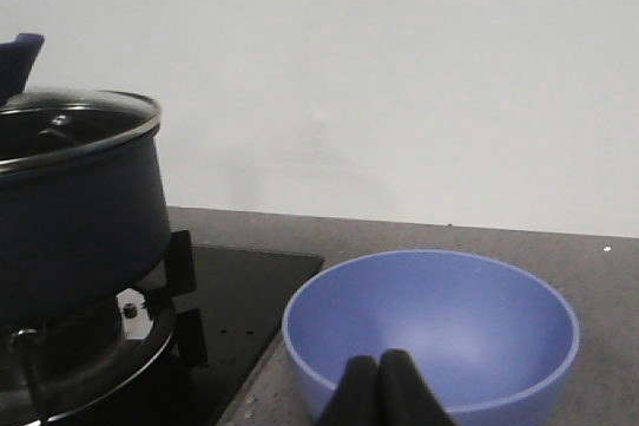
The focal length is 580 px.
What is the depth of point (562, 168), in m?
0.565
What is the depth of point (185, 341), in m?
0.396
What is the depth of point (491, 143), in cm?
56.9
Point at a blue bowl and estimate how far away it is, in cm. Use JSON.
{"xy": [433, 340], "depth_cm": 36.1}
